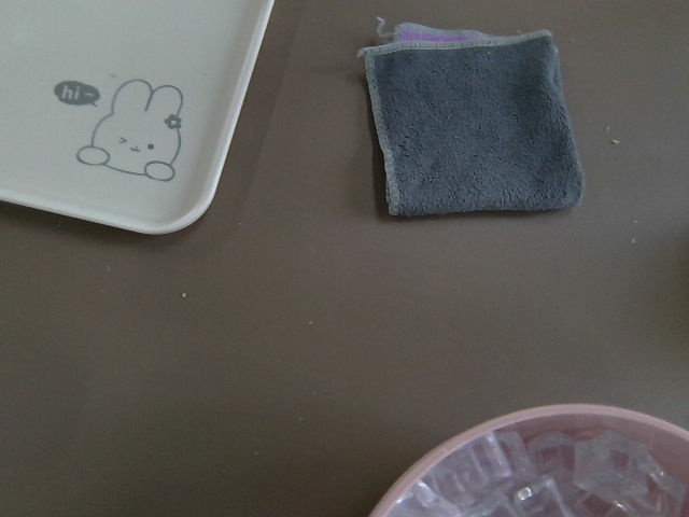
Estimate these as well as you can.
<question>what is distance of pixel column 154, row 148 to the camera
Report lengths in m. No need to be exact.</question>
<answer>It's 0.31 meters away.</answer>
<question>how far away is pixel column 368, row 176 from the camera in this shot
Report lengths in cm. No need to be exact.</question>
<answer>31 centimeters.</answer>
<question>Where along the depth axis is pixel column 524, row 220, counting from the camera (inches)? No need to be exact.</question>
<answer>I'd estimate 12 inches.</answer>
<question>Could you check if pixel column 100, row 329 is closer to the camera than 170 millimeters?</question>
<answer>No</answer>
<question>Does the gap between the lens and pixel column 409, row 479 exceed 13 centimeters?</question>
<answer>Yes</answer>
